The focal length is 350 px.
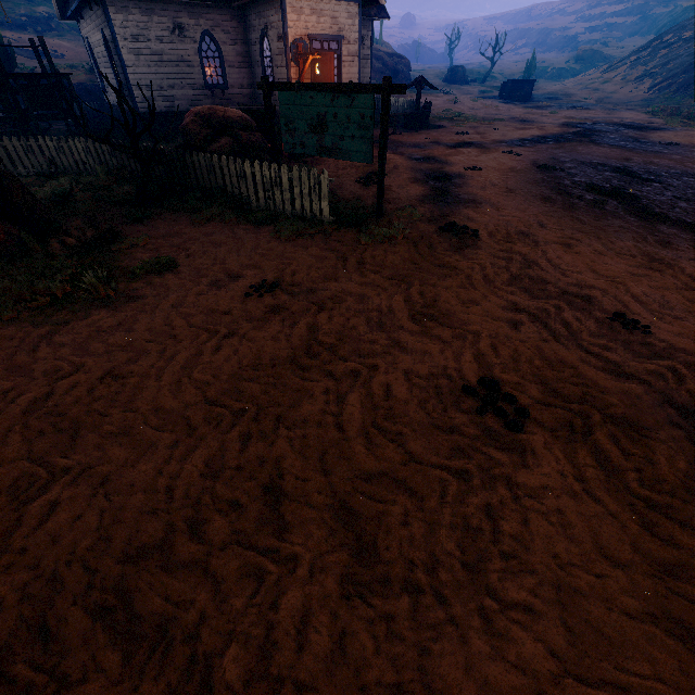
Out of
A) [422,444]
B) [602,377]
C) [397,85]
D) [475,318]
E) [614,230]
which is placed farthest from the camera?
[614,230]

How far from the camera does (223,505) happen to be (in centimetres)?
252

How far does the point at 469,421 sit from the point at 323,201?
17.7 ft

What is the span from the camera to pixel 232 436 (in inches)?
117

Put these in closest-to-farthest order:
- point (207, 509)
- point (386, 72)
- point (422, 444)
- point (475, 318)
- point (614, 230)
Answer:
point (207, 509), point (422, 444), point (475, 318), point (614, 230), point (386, 72)

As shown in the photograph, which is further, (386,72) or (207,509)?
(386,72)

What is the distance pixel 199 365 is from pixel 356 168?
9.34m

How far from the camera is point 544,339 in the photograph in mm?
4066

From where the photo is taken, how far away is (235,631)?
6.37ft

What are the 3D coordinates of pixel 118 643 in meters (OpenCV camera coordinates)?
(-1.26, 1.63, 1.92)

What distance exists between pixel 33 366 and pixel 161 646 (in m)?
3.28

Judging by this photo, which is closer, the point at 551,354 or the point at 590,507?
the point at 590,507

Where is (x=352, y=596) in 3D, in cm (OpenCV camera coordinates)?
(3, 148, 206)

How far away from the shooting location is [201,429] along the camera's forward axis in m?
3.04

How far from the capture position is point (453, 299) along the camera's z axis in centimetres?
475

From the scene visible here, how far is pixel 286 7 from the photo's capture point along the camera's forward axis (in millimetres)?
14312

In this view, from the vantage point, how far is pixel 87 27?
1844 centimetres

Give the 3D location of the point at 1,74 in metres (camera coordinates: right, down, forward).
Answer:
(-12.50, -9.87, 12.56)

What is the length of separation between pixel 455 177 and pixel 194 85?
14.9 meters

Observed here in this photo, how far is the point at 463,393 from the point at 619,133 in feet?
71.7

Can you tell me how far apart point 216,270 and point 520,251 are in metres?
5.13

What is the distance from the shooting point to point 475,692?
5.74 feet

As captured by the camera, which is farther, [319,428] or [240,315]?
[240,315]
